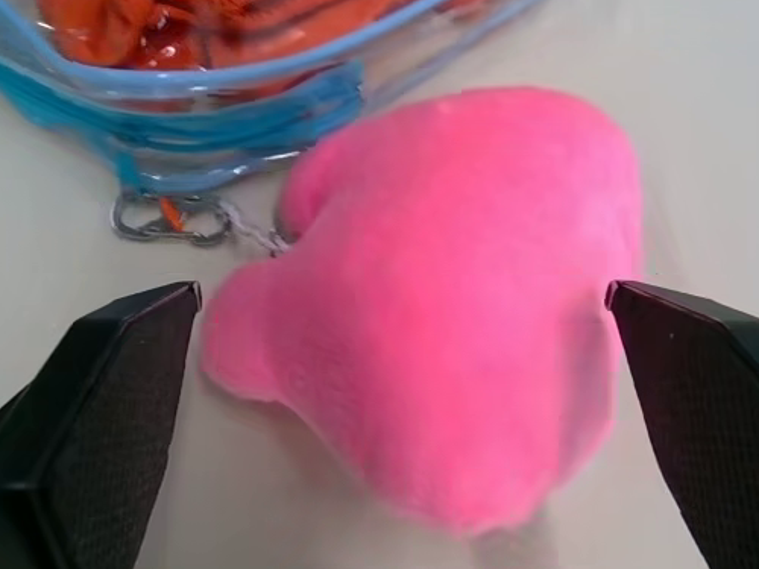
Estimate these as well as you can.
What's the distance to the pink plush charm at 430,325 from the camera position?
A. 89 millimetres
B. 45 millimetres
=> A.
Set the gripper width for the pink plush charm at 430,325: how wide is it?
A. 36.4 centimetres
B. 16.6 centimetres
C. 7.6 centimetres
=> C.
